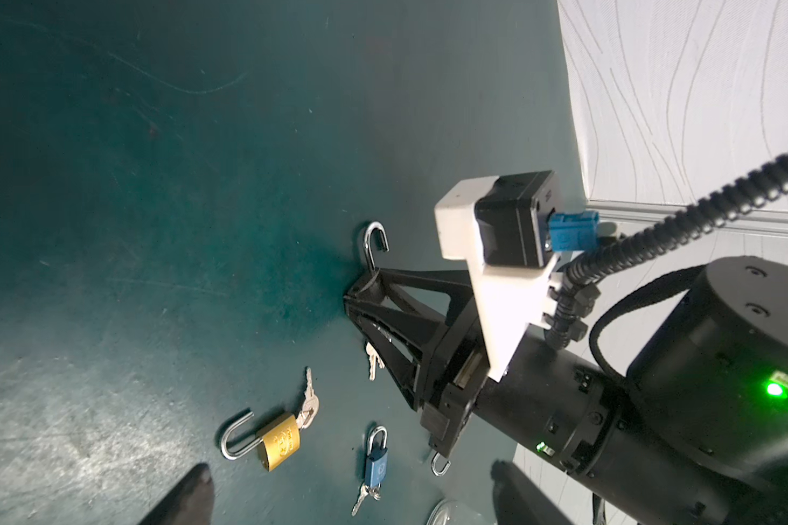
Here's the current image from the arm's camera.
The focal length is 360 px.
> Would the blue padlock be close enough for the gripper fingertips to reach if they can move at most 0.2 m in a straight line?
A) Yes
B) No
B
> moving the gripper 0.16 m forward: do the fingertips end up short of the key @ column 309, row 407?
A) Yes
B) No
B
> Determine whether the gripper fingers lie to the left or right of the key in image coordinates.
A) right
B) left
A
